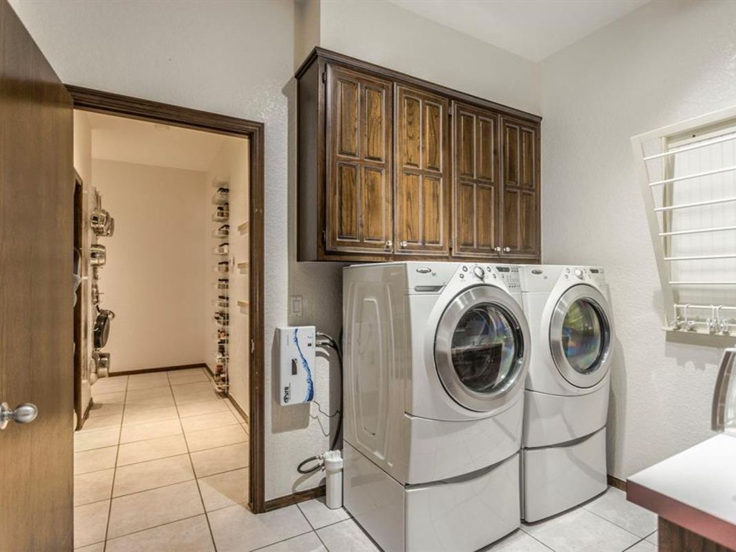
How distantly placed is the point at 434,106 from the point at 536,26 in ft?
3.21

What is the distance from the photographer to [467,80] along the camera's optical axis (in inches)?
110

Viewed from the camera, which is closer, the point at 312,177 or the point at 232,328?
the point at 312,177

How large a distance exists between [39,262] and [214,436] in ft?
8.02

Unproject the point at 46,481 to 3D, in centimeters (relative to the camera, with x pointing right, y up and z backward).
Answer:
(-118, -76, -158)

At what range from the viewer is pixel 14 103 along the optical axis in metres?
1.30

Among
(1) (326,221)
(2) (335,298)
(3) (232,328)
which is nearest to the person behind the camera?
(1) (326,221)

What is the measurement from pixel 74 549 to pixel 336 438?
53.5 inches

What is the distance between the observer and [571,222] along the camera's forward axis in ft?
9.33

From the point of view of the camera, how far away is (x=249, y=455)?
236cm

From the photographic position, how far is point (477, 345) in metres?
1.95

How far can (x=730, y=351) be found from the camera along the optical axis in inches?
26.7

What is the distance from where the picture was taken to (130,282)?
5.73 metres

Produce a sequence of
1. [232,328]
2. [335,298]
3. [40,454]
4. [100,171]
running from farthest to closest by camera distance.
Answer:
[100,171]
[232,328]
[335,298]
[40,454]

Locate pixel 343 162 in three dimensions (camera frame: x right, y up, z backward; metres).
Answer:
(-0.13, 0.60, -2.16)

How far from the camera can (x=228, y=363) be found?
460cm

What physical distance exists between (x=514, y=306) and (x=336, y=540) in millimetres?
1476

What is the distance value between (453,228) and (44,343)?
204cm

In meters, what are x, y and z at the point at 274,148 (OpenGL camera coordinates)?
(-0.53, 0.74, -2.39)

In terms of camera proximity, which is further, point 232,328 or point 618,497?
point 232,328

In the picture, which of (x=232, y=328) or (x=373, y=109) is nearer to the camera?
(x=373, y=109)

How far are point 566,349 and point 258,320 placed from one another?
173 cm

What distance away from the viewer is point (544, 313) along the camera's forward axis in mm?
2213
